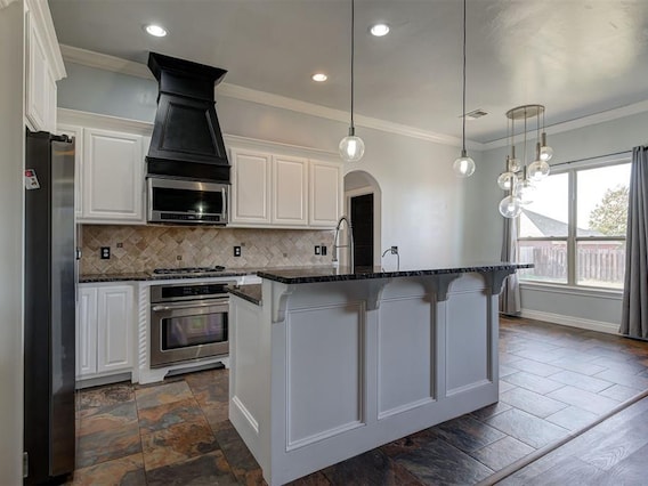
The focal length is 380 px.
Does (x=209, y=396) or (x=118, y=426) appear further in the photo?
(x=209, y=396)

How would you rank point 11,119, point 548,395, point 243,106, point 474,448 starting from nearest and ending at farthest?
point 11,119, point 474,448, point 548,395, point 243,106

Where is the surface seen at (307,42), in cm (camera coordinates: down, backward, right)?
(-172, -326, -14)

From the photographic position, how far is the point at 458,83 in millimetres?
4064

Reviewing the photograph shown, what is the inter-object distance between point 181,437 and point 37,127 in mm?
2055

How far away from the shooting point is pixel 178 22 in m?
2.96

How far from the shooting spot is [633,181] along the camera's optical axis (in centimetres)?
457

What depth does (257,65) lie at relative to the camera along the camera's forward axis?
145 inches

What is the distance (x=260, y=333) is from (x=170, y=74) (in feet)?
9.42

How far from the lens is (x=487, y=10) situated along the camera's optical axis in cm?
280

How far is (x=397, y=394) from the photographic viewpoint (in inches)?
91.4

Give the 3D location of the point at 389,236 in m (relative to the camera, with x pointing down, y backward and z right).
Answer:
(-0.09, -5.44, 0.94)

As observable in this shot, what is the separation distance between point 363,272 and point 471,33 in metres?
2.39

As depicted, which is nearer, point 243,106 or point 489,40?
point 489,40

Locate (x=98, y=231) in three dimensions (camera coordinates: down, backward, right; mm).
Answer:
(-114, -3625, -2132)

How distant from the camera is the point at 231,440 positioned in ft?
7.60

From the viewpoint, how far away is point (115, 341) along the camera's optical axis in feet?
10.5

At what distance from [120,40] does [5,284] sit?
2480 mm

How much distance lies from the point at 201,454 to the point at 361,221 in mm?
4823

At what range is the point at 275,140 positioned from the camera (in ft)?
14.8

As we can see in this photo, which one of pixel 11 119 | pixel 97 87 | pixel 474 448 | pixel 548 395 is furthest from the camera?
pixel 97 87

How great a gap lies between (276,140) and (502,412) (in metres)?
3.55

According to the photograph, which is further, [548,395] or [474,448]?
[548,395]
